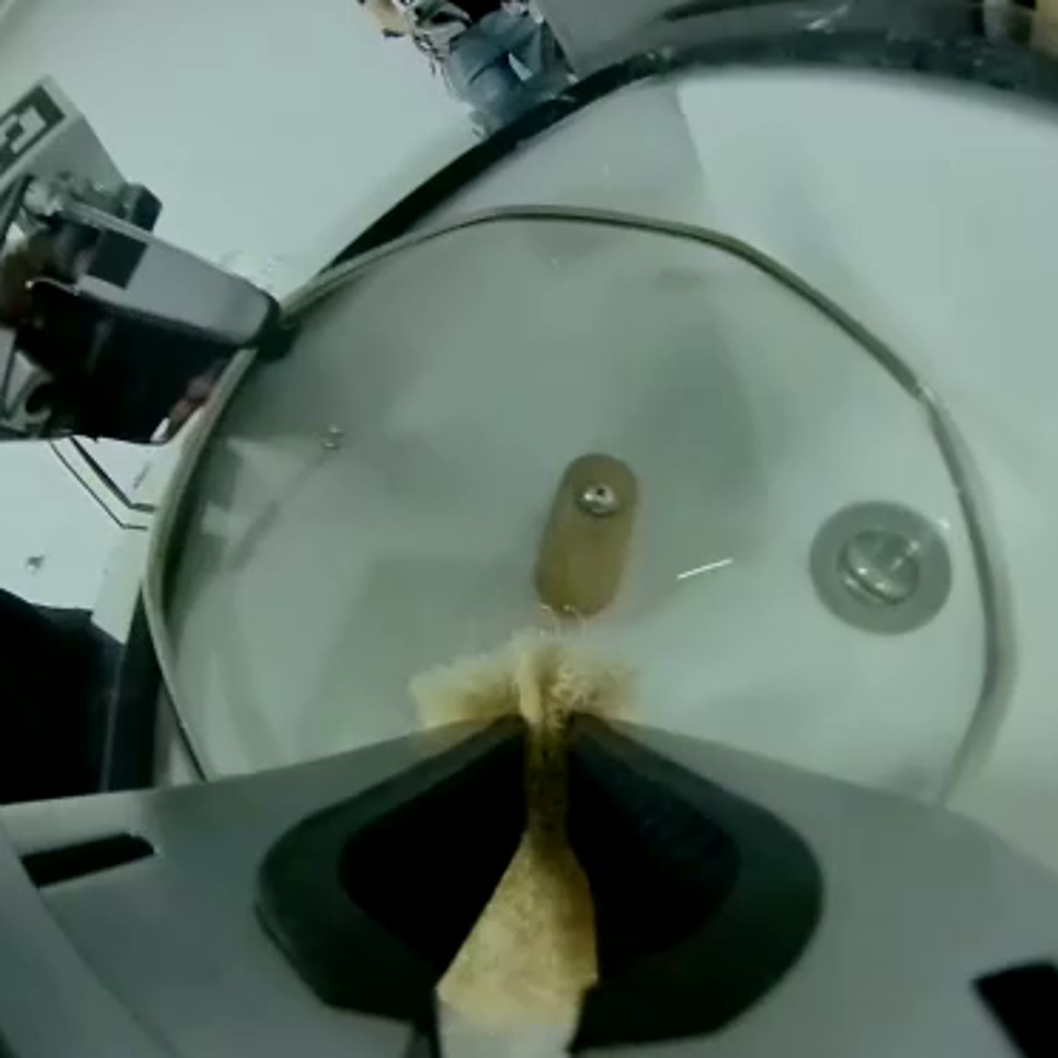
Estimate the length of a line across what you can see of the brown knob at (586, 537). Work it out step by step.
Physical size ≈ 7.9 cm
Edge pixels: (573, 619), (600, 454)
Size in pixels = sqrt((600 - 573)^2 + (619 - 454)^2) = 167 px
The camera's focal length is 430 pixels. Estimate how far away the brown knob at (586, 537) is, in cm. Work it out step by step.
Distance from the camera = focal length * physical size / size in pixels = 430 * 7.9 / 167 = 20.3 cm
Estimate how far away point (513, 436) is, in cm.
22.0
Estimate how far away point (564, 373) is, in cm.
22.2
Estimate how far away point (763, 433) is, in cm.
18.9
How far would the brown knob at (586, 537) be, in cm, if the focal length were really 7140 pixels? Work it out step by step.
Distance from the camera = focal length * physical size / size in pixels = 7140 * 7.9 / 167 = 337.8 cm
